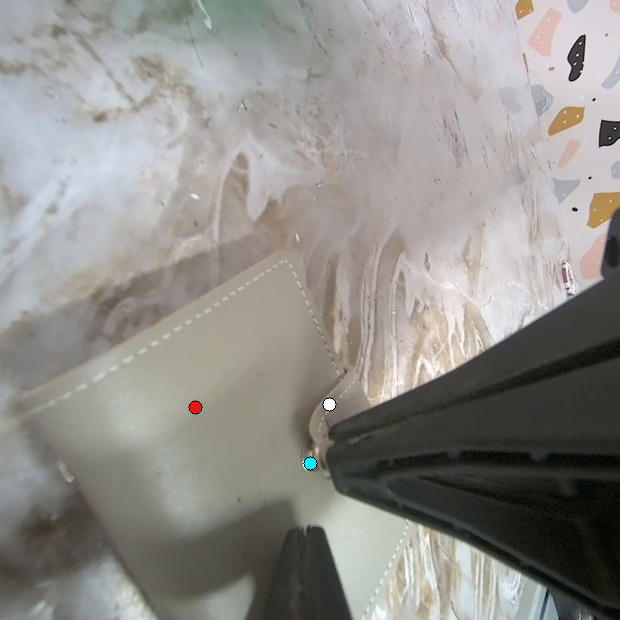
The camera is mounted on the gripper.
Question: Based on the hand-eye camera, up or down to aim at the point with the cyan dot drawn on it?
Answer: Up from the camera's view.

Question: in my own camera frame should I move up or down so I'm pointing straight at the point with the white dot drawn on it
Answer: Looks like up.

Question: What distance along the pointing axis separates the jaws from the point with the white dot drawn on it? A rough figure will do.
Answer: About 3 cm.

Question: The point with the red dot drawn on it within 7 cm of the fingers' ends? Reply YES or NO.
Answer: YES

